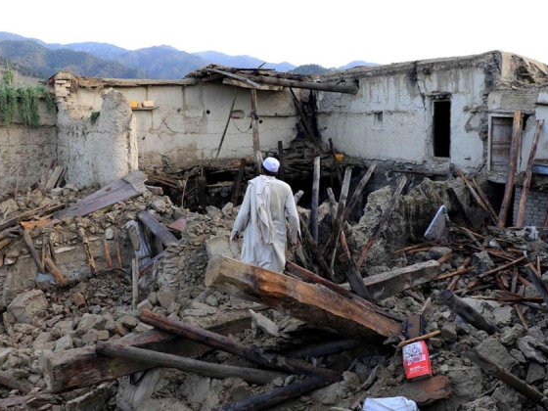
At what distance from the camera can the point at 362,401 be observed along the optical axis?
4509mm

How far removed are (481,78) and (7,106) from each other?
10.1 meters

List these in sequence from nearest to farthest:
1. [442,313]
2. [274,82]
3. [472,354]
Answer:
[472,354], [442,313], [274,82]

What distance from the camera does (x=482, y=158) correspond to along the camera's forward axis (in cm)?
1304

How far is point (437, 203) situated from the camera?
1035 cm

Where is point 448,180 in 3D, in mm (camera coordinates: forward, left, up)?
(12679, -3645, 521)

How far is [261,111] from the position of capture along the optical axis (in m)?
16.7

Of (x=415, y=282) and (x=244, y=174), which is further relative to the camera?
(x=244, y=174)

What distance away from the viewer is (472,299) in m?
6.31

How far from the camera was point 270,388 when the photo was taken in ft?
16.4

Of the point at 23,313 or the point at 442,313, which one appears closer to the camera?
the point at 442,313

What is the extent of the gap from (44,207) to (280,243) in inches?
233

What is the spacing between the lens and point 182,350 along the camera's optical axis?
531 centimetres

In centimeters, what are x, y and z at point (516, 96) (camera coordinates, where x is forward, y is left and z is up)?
(1202, -480, 216)

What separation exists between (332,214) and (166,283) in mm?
2361

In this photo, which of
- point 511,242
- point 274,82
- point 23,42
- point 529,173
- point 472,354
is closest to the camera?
point 472,354

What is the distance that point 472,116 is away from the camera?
1318 cm

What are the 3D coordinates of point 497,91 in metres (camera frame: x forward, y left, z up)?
(12.39, -4.57, 2.33)

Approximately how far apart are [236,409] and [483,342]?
1.95m

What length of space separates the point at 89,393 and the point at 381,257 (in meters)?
4.56

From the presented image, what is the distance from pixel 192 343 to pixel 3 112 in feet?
31.9

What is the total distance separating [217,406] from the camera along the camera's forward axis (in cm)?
504

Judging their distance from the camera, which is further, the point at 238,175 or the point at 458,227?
the point at 238,175
